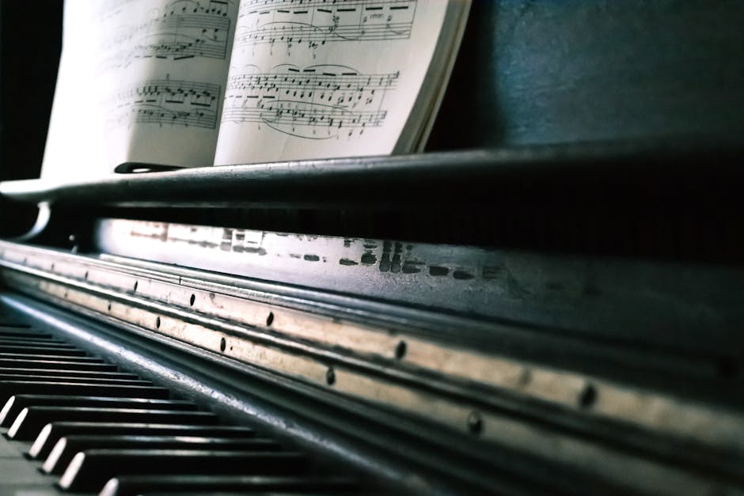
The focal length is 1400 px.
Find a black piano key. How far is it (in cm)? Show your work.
Position in the image: (148, 442)
Edge pixels: (48, 456), (276, 442)
Size in the image = √((276 − 48)² + (456 − 442)²) = 228 px
Actual size ≈ 8.0 cm
Depth = focal length × actual size / size in the image = 1400 × 8.0 / 228 = 49.1 cm
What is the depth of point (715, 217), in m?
0.428
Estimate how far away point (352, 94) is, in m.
0.605
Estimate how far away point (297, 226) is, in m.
0.633
